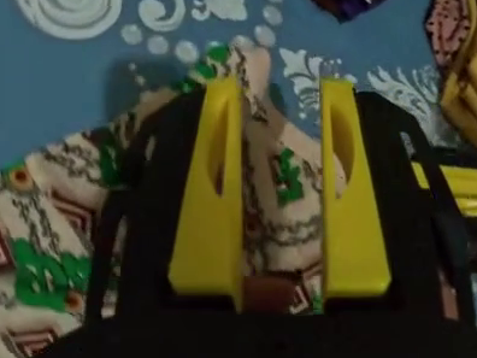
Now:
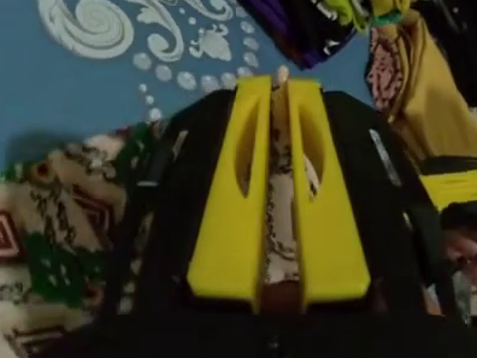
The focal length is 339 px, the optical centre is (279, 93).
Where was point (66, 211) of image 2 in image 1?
[48, 217]
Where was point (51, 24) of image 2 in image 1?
[26, 7]
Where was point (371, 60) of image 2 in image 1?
[433, 4]
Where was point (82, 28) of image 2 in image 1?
[60, 6]
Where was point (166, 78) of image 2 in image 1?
[161, 52]
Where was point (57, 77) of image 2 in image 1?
[34, 68]
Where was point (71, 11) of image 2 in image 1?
out of view
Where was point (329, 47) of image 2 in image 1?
out of view
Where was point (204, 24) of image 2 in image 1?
out of view
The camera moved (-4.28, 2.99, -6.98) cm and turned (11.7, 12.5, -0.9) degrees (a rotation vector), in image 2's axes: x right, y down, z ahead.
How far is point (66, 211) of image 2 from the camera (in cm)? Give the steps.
Same point in image 1: (48, 217)
Lens distortion: too large to triangulate
Estimated depth ≈ 19.9 cm
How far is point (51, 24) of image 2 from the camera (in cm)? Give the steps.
Same point in image 1: (26, 7)
Lens distortion: too large to triangulate
Estimated depth ≈ 24.6 cm
